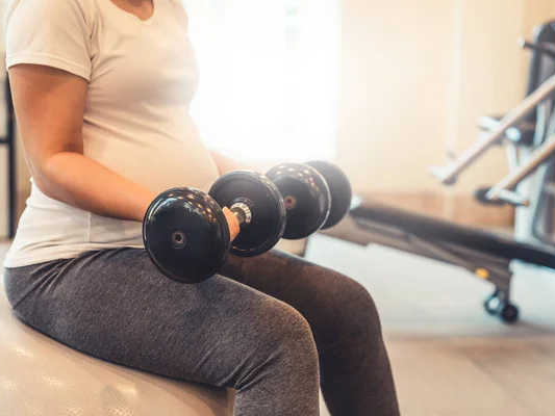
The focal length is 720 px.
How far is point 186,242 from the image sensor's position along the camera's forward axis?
2.49ft

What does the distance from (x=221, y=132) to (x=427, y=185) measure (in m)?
1.30

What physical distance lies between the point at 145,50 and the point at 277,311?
399 mm

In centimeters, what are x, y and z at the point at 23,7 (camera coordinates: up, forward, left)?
(25, 91, 32)

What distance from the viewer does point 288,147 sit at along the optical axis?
4.48 m

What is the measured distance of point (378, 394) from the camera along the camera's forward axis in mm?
1049

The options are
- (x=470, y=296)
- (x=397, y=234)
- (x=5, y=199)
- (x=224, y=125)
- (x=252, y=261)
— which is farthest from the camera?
(x=224, y=125)

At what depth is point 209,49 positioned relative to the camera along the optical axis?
4157mm

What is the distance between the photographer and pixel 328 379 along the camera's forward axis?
3.52 feet

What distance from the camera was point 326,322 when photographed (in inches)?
41.1

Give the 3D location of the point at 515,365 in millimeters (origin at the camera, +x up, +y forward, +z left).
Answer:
(-424, 1937, -642)

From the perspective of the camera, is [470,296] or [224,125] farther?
[224,125]

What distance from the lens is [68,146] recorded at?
3.02 feet

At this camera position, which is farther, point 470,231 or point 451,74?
point 451,74

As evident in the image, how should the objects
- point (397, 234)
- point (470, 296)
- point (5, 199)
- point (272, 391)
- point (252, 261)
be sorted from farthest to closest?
point (5, 199), point (470, 296), point (397, 234), point (252, 261), point (272, 391)

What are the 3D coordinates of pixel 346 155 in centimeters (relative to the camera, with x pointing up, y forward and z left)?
(32, 436, -42)

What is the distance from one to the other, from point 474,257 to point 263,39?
2.44 metres

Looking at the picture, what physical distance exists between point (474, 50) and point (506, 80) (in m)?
0.27

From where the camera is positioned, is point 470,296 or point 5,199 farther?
point 5,199

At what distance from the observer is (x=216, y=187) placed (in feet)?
2.95

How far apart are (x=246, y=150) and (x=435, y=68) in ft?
4.09

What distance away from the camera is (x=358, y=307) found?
1.06m

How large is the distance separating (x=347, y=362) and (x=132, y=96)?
49 cm
